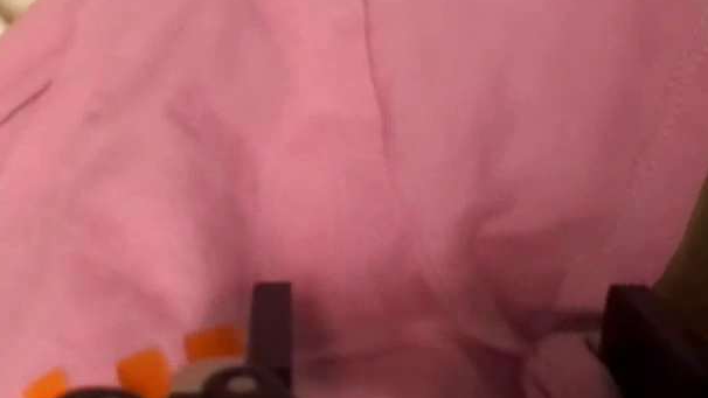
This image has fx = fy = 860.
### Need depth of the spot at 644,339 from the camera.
The spot at 644,339 sits about 150 millimeters away.

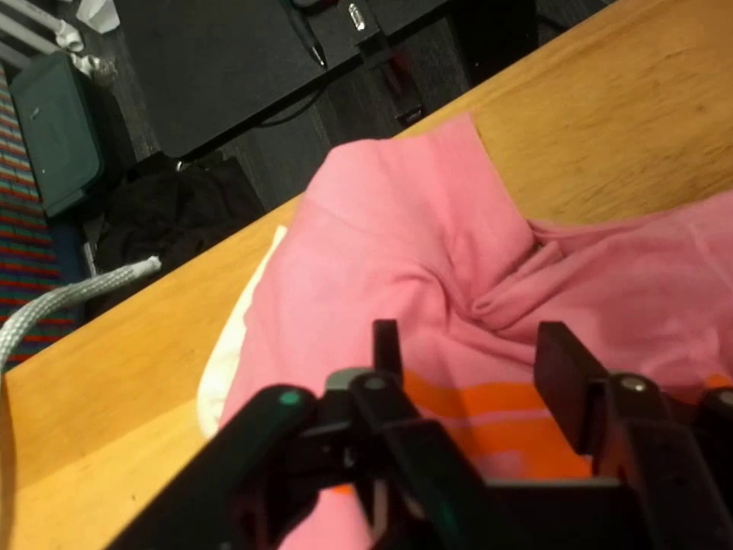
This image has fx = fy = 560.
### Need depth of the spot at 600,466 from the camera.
The spot at 600,466 sits about 127 millimeters away.

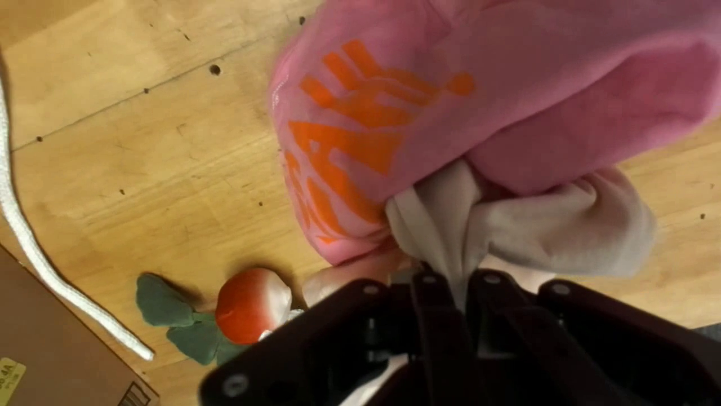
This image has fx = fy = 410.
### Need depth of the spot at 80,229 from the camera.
The spot at 80,229 sits about 450 millimeters away.

